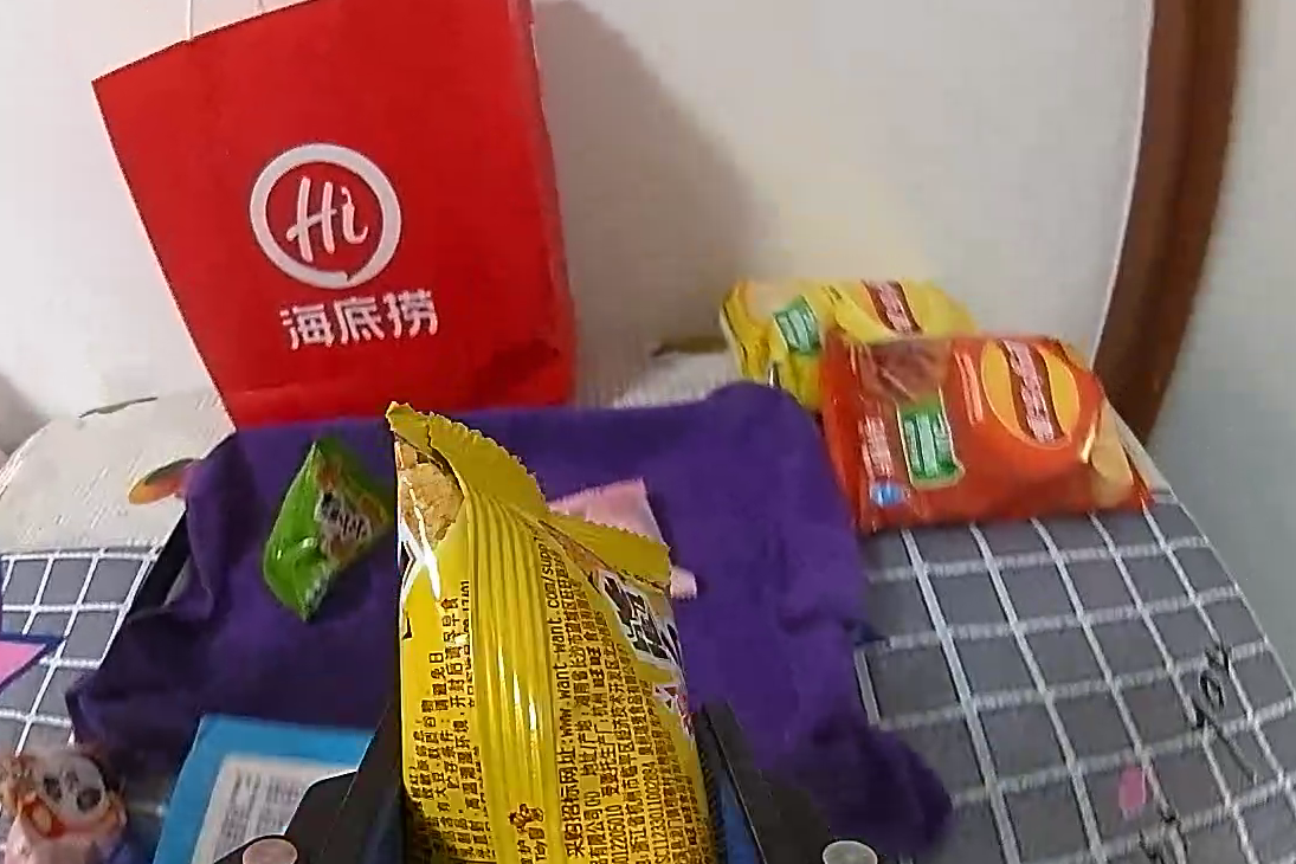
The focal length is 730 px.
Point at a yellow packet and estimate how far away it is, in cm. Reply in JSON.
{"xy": [561, 842], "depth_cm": 8.6}
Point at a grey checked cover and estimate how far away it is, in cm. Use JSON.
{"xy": [1055, 659], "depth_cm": 27.3}
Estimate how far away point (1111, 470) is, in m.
0.312
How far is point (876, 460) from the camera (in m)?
0.327
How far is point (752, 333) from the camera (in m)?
0.420
